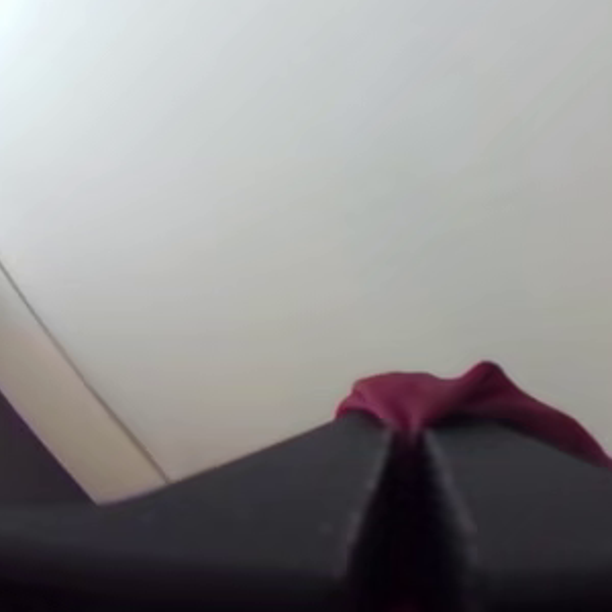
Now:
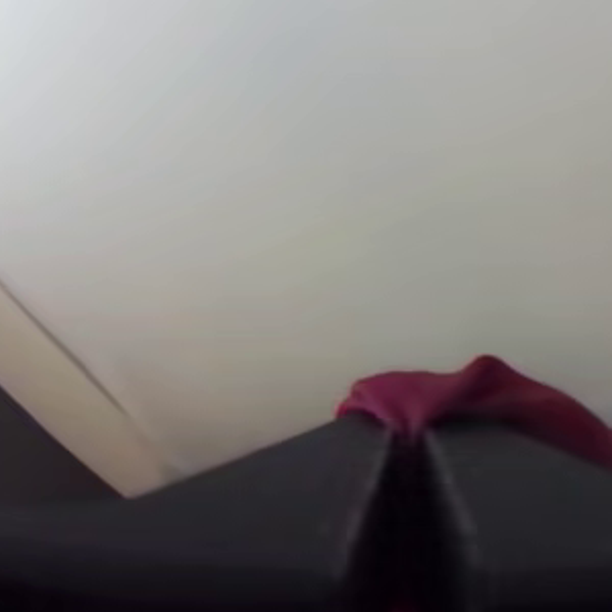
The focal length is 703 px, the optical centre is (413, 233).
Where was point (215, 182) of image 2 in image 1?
[301, 294]
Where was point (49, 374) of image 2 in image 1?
[91, 434]
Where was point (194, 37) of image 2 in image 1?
[302, 161]
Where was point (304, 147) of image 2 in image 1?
[396, 277]
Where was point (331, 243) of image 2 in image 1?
[407, 364]
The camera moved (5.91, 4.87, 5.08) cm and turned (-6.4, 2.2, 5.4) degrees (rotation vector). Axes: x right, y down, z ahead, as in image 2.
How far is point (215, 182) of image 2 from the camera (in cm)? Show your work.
Match in image 1: (301, 294)
Lens distortion: too large to triangulate
Depth by eye: about 73.4 cm
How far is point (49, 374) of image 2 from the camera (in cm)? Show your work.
Match in image 1: (91, 434)
Lens distortion: too large to triangulate
Depth by eye: about 133.6 cm
